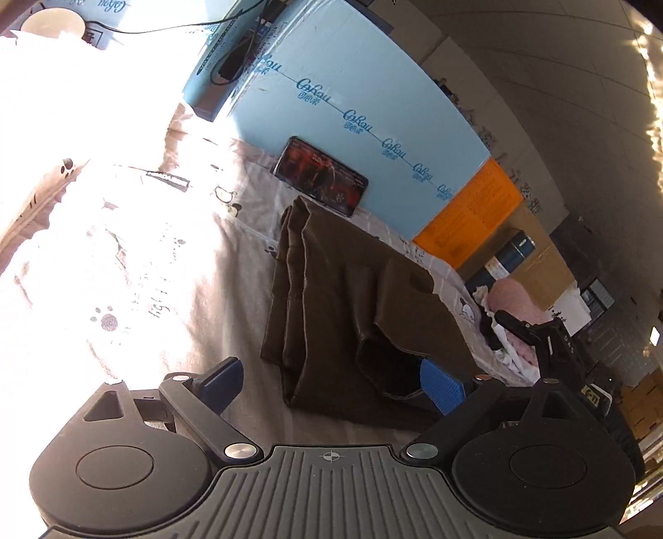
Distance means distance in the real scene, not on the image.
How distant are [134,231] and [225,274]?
73 mm

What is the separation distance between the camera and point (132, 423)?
0.204 feet

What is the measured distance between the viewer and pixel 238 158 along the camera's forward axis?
349 millimetres

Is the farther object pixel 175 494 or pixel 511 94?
pixel 511 94

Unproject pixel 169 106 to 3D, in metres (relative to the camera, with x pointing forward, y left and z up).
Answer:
(0.281, 0.190, 0.208)

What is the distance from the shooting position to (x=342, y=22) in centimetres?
28.9

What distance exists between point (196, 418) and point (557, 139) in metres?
4.69

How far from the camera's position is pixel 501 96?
11.083 ft

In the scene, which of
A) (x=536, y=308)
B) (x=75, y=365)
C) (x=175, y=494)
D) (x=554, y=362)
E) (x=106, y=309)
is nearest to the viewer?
(x=175, y=494)

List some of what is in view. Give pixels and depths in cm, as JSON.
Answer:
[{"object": "orange board", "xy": [468, 216], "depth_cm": 67.2}, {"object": "brown garment", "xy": [352, 299], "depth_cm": 24.8}, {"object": "light blue panel", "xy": [352, 95], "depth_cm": 37.7}, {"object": "phone", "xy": [321, 176], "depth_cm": 44.1}, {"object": "bare bedsheet", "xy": [248, 265], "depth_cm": 23.7}, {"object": "dark blue flask", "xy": [503, 258], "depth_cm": 68.2}]

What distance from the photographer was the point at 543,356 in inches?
9.84

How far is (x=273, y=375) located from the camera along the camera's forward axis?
0.586 ft

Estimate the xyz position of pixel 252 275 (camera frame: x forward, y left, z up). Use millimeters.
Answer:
(231, 61, 7)

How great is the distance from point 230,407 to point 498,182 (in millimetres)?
716

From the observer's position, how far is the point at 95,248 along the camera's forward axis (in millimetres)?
144

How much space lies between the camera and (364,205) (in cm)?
53.4

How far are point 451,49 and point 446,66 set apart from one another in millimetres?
279

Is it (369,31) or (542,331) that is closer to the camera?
(542,331)
